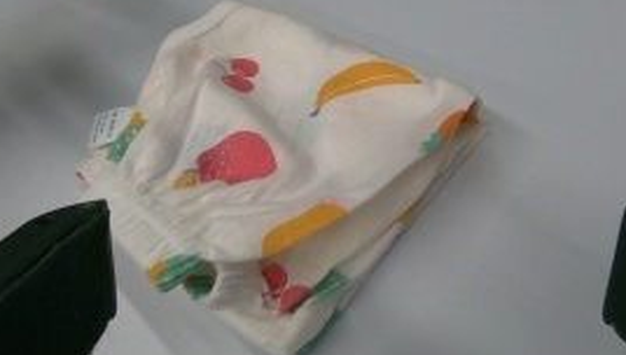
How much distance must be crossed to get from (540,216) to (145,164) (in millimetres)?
151

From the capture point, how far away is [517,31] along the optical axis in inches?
9.38

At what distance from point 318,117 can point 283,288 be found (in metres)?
0.077

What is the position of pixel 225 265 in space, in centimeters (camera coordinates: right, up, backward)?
(-2.8, -2.8, -16.3)

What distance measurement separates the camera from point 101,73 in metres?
0.313

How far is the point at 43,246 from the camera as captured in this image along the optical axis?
2.82 inches

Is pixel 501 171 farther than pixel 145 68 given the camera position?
No

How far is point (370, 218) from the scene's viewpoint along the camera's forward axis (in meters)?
0.185

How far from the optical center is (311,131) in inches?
8.44

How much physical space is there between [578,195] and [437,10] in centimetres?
12.7

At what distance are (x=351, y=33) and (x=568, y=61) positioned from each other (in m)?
0.107

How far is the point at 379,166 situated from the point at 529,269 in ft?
0.203

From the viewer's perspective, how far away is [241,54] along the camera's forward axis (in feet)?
0.820

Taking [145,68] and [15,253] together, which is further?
[145,68]

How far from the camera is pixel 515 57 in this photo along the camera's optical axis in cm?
22.9

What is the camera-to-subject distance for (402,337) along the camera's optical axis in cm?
16.7

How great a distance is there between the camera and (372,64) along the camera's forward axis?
21.9 cm

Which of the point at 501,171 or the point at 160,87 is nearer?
the point at 501,171

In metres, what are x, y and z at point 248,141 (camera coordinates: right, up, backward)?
(-0.026, 0.015, -0.204)

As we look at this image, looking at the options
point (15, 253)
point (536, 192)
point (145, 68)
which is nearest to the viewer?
point (15, 253)

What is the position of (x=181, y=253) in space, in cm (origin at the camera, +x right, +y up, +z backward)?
(-4.2, -2.4, -16.3)

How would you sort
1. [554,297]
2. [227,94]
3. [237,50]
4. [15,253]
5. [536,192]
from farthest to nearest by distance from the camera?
[237,50] → [227,94] → [536,192] → [554,297] → [15,253]

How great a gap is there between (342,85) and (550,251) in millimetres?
106
